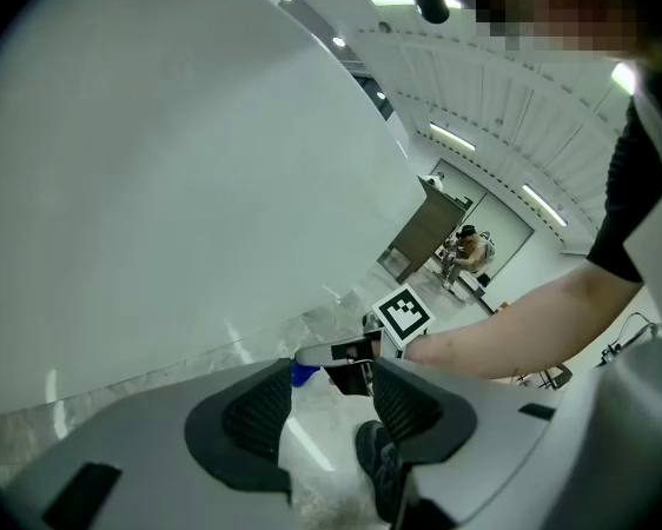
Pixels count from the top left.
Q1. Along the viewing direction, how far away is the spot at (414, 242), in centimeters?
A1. 135.0 cm

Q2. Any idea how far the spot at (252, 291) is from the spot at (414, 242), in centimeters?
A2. 132.6 cm

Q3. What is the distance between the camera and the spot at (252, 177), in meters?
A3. 0.185 m

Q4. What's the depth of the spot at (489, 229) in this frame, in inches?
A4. 162.4 in

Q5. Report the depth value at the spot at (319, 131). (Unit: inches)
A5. 7.6 in

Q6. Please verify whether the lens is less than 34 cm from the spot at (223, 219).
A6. Yep

